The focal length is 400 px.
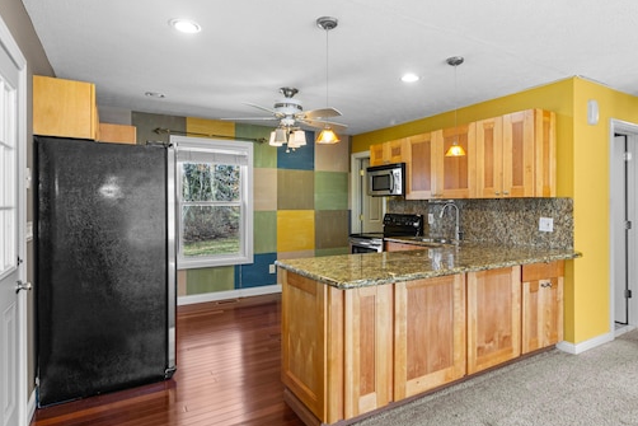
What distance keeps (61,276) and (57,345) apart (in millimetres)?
452

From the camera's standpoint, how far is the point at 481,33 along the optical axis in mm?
2539

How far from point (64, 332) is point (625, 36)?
4.23 m

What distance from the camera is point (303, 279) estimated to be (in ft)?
8.15

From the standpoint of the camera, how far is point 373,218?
648 cm

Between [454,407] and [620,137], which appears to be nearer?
[454,407]

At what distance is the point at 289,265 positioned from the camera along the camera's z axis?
2.62 m

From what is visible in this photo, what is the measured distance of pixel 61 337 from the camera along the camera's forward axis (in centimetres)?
281

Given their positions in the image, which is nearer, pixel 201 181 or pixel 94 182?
pixel 94 182

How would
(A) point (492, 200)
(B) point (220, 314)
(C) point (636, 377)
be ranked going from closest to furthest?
(C) point (636, 377) < (A) point (492, 200) < (B) point (220, 314)

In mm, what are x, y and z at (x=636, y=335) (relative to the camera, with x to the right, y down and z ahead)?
(3106, 1195, 3649)

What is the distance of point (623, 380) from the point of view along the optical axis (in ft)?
9.02

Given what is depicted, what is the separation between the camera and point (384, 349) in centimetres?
238

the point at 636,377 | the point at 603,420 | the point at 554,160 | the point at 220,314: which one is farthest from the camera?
the point at 220,314

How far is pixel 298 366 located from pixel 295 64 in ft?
7.50

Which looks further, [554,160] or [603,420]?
[554,160]

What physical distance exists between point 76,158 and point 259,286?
3.40 m

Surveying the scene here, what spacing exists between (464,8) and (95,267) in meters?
2.90

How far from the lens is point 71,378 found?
284 centimetres

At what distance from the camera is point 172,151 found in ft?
10.1

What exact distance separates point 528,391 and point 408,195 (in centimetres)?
250

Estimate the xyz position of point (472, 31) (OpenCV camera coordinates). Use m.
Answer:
(1.01, -1.20, 2.51)

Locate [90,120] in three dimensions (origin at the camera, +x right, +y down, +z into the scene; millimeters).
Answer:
(-1598, -659, 2946)
